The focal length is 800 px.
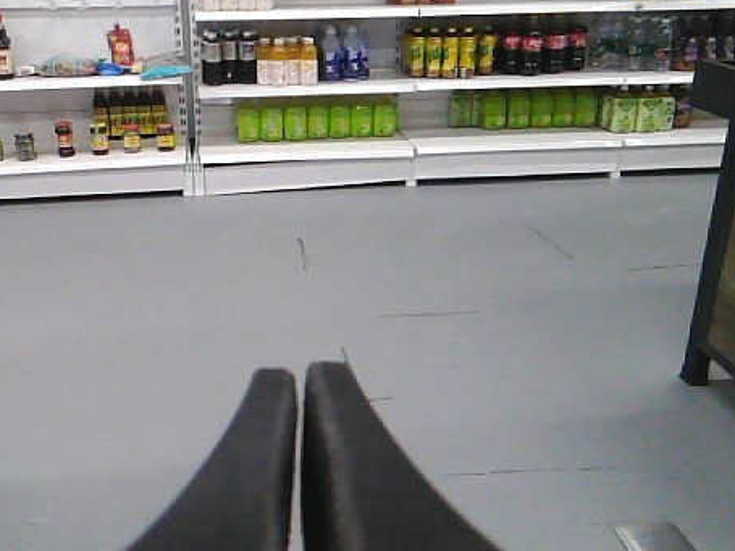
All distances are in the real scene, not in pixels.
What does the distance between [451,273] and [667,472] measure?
96.8cm

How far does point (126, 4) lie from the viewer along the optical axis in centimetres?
308.2

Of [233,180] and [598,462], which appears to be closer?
[598,462]

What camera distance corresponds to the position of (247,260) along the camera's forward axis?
2.51 metres

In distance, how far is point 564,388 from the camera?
1890mm

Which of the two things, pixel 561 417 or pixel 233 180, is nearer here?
pixel 561 417

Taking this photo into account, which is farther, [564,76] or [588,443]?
[564,76]

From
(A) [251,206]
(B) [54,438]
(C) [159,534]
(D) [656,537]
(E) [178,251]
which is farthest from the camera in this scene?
(A) [251,206]

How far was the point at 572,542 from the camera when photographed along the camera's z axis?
1445 millimetres

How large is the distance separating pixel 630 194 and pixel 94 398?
2264mm

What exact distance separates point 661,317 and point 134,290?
146.3 centimetres

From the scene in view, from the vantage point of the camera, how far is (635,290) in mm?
2401

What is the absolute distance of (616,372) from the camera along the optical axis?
1.97 meters

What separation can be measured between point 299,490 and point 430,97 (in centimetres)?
349.1

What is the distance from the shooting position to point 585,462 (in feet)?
5.40

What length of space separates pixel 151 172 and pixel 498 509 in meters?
2.01

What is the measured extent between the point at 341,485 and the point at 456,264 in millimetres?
2462

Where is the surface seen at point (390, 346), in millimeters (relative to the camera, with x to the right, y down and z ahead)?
(57, 178, 2041)

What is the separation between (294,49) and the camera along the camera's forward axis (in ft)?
9.92

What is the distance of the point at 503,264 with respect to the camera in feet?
8.34

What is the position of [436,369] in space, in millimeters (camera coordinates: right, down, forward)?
(164, 222, 1946)

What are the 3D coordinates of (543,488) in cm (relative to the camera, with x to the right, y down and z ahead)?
(32.5, 39.5, 156.6)

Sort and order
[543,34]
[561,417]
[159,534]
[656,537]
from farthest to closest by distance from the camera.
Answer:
[543,34], [561,417], [656,537], [159,534]
